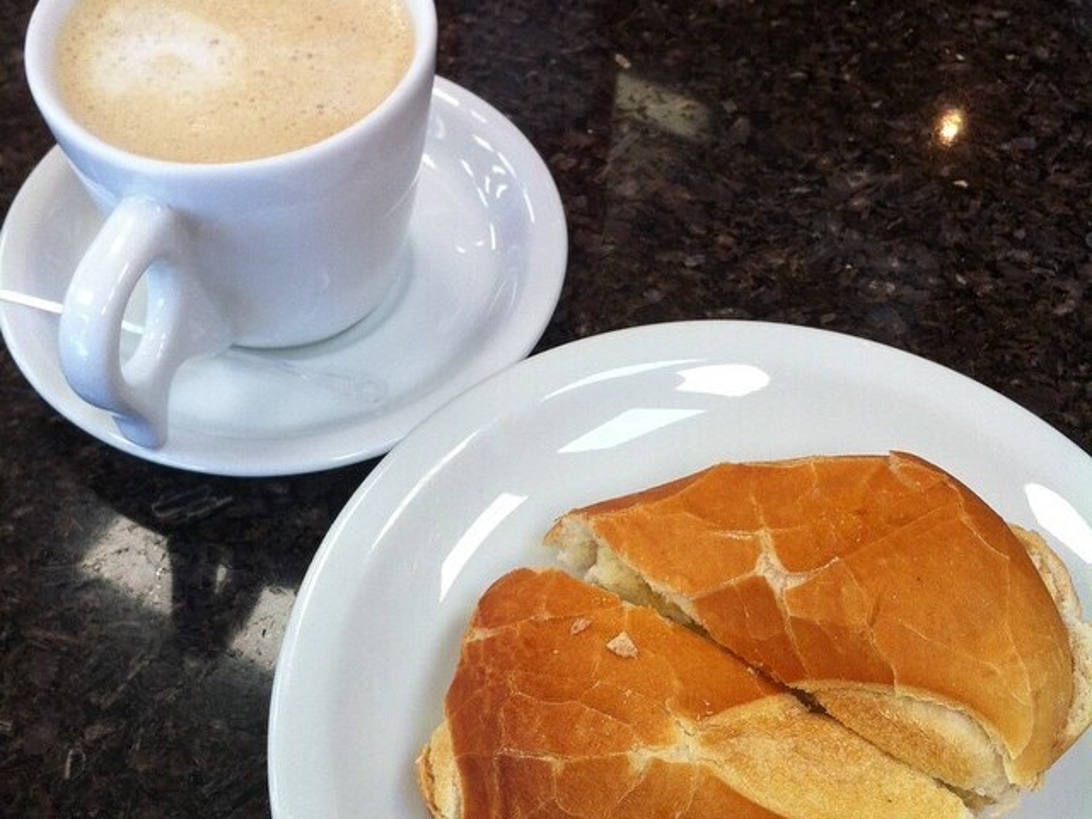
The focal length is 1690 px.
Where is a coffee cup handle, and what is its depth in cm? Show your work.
Pixel: (162, 323)
Opposite edges: (128, 439), (144, 197)
Apparent size = √((144 - 128)² + (439 - 197)²) = 243 px
Real size ≈ 4.8 cm
Depth = focal length · real size / apparent size = 1690 · 4.8 / 243 = 33.4 cm
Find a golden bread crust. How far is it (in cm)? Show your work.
Pixel: (859, 591)
Opposite edges: (582, 509), (1079, 693)
Apparent size = √((1079 - 582)² + (693 - 509)²) = 530 px
Real size ≈ 10.2 cm
Depth = focal length · real size / apparent size = 1690 · 10.2 / 530 = 32.5 cm
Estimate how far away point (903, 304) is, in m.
0.43
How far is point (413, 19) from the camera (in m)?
0.38
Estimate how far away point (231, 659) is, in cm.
36.0
